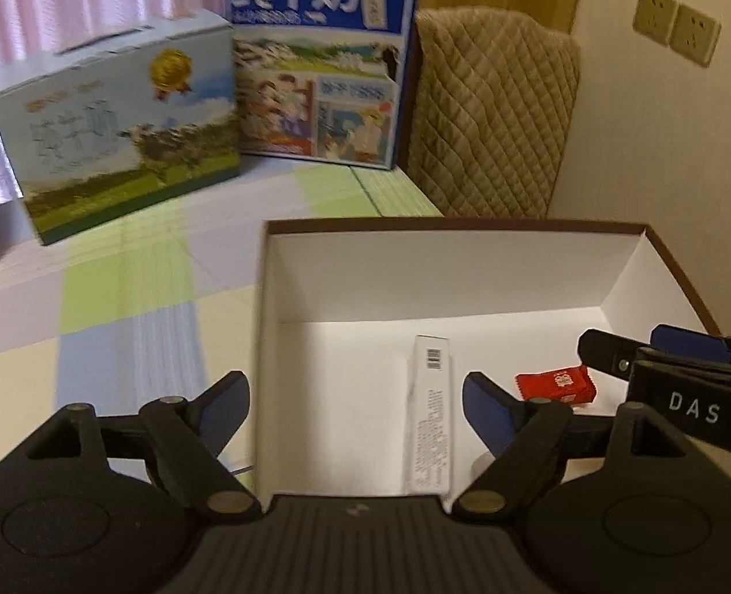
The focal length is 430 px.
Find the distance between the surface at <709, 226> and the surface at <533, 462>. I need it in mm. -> 771 mm
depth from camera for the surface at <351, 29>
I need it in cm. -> 41.2 cm
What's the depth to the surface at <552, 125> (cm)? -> 75.6 cm
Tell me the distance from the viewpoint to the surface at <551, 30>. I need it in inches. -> 25.0 in
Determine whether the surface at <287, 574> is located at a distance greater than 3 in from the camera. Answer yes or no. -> no
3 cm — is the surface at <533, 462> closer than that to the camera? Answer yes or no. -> no
